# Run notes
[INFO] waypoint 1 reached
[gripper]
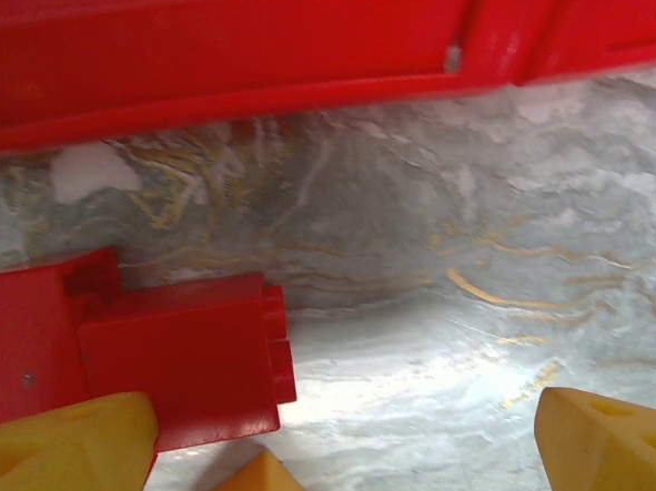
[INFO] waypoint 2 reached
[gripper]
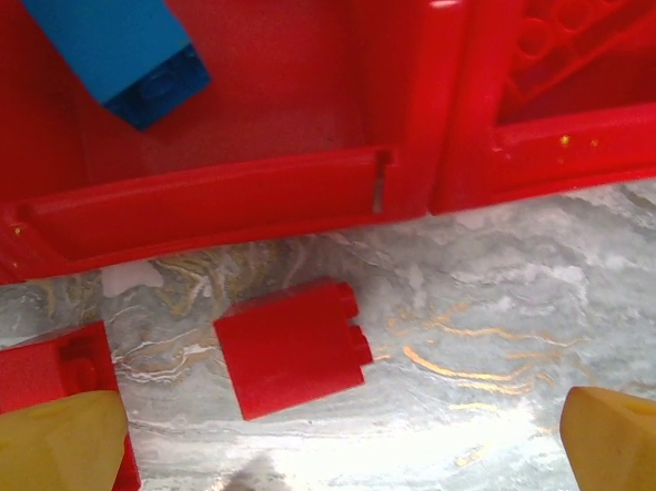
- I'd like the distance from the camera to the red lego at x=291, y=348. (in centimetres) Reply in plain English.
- It's roughly 13.4 centimetres from the lens.
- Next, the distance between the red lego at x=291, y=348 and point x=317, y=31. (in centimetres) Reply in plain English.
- Best guess: 11.0 centimetres.
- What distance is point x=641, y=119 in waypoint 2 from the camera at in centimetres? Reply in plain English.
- It's roughly 11.6 centimetres from the lens.
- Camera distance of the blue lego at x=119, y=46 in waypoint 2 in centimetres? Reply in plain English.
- I'd say 12.1 centimetres.
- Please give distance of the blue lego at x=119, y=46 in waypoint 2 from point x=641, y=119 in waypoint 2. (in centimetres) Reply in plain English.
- ~14.5 centimetres
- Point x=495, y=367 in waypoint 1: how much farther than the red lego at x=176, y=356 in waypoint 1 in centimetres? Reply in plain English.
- That's about 4.5 centimetres.
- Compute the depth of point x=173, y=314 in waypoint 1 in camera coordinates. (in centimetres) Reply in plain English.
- Around 9.3 centimetres.
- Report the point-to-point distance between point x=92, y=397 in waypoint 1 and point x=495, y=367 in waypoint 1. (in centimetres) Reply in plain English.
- That's roughly 11.5 centimetres.
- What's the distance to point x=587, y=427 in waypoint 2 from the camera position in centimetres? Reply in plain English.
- Somewhere near 8.3 centimetres.
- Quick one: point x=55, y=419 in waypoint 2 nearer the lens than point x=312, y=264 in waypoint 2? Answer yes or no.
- yes
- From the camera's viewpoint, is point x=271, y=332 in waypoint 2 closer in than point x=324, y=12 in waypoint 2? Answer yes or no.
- yes
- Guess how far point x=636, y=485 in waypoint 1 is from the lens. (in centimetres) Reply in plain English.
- Roughly 6.1 centimetres.
